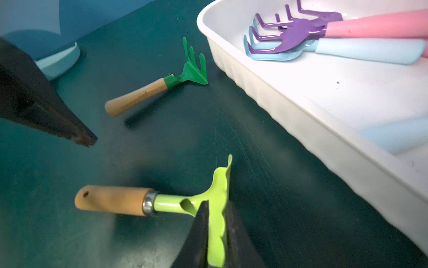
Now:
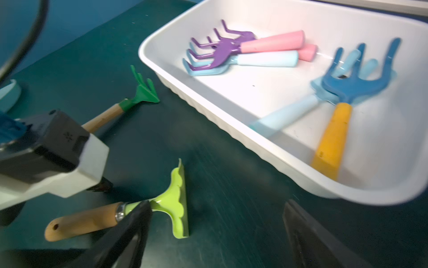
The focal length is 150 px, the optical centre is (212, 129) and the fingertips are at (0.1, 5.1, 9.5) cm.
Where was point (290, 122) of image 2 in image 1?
[408, 147]
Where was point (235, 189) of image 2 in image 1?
[303, 225]
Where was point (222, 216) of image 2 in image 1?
[279, 259]
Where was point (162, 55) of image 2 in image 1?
[221, 29]
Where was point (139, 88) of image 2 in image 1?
[186, 65]
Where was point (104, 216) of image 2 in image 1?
[131, 200]
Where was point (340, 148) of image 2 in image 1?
out of view
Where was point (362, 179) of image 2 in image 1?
out of view
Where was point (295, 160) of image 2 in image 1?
out of view
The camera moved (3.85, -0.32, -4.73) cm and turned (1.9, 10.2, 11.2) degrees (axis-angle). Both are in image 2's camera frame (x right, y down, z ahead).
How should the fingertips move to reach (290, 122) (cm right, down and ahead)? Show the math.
In image 1: (408, 147)
Lens distortion: small
Without the rotation = (408, 147) rotated by (-1.9, -10.2, -11.2) degrees = (349, 119)
Shift in x = 349 - 290 = 59 px
Pixels from centre = 349 - 212 = 137 px
Depth = (focal length · move right - pixels from centre · move ahead) / shift = (150 · 3.85 - 137 · (-4.73)) / 59 = (577.5 - (-648.01)) / 59 = 1225.51 / 59 = 20.8 cm
Right of the camera = (x - centre x) · depth / focal length = (290 - 212) · 20.8 / 150 = 10.8 cm
Down from the camera = (y - centre y) · depth / focal length = (122 - 129) · 20.8 / 150 = -1.0 cm
Offset = (right, down, depth) - fingertips = (10.8, -1.0, 20.8) - (0.1, 5.1, 9.5) = (10.7, -6.1, 11.3) cm
Between the fingers? no
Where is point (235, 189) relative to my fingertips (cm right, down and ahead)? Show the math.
In image 1: (303, 225)
Lens distortion: small
Without the rotation = (303, 225) rotated by (-1.9, -10.2, -11.2) degrees = (287, 207)
Shift in x = 287 - 235 = 52 px
Pixels from centre = 287 - 212 = 75 px
Depth = (focal length · move right - pixels from centre · move ahead) / shift = (150 · 3.85 - 75 · (-4.73)) / 52 = (577.5 - (-354.75)) / 52 = 932.25 / 52 = 17.9 cm
Right of the camera ≈ 2.8 cm
Down from the camera ≈ 6.7 cm
Offset = (right, down, depth) - fingertips = (2.8, 6.7, 17.9) - (0.1, 5.1, 9.5) = (2.7, 1.6, 8.4) cm
Between the fingers? no
